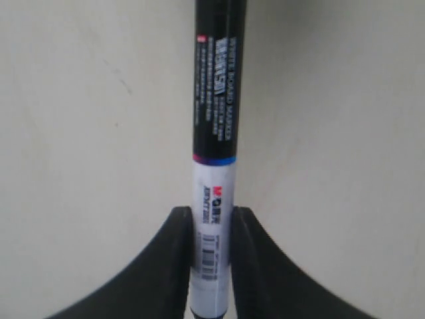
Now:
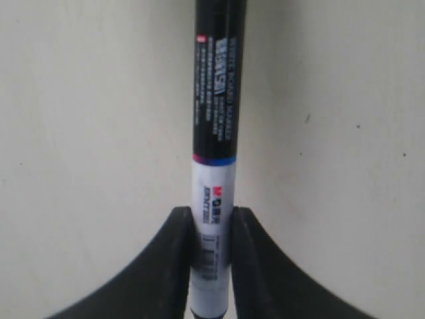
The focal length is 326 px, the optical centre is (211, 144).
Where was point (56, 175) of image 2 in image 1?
out of view
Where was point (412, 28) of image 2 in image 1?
out of view
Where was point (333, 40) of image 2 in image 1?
out of view
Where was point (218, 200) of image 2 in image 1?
moved
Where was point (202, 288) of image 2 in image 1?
moved
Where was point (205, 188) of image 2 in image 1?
moved
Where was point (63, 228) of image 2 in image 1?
out of view
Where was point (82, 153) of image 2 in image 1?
out of view
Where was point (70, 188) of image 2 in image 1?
out of view
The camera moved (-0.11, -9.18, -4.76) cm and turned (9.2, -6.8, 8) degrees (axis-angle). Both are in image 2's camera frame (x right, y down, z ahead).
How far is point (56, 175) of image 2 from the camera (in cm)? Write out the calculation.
Same point in image 1: out of view, so can't triangulate
Estimated depth ≈ 21.9 cm
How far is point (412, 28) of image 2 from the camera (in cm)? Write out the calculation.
Same point in image 1: out of view, so can't triangulate
Estimated depth ≈ 11.6 cm
